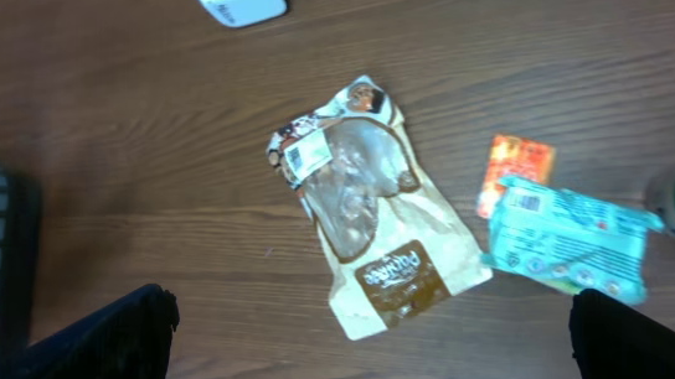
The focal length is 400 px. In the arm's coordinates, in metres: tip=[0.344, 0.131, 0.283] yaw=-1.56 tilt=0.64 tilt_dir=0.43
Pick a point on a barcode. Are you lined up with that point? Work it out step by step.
Barcode: at (297, 161)
Going straight down, the gripper lands at: (469, 244)
Offset right in the picture ≈ -0.169 m
Offset up in the picture ≈ 0.079 m
Picture right, in the arm's axes = (cos(yaw), sin(yaw)) = (cos(-1.56), sin(-1.56)) = (0.011, -1.000)
Picture up, in the arm's axes = (-sin(yaw), cos(yaw)) = (1.000, 0.011)
Move = offset right × picture right + offset up × picture up = -0.169 × (0.011, -1.000) + 0.079 × (1.000, 0.011) = (0.077, 0.170) m
Target = tip + move = (0.344, 0.131) + (0.077, 0.170) = (0.421, 0.301) m
Length of the move = √(0.077² + 0.170²) = 0.187 m
Lined up (within 0.02 m)? 0.187 ≥ 0.02, so no
